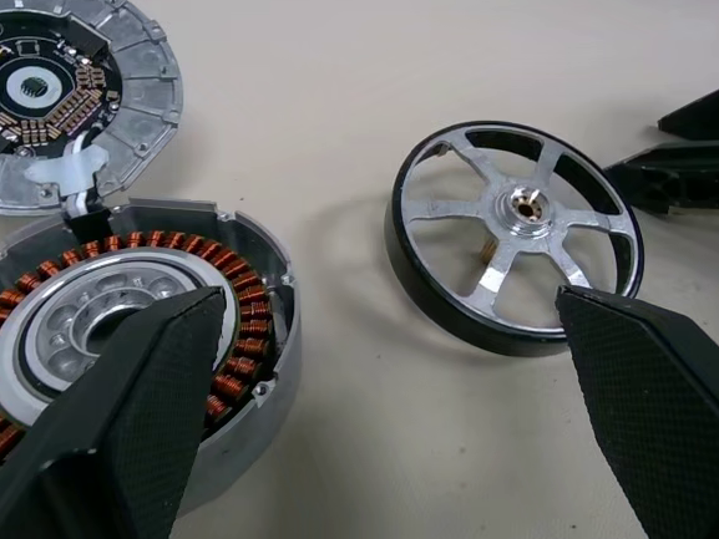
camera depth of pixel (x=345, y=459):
128mm.
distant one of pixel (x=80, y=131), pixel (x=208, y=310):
Pixel (x=80, y=131).
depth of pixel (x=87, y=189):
146mm.
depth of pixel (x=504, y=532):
117mm.
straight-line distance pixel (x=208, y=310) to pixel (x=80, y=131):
102mm.
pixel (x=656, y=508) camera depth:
72mm.
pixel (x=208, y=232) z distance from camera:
154mm.
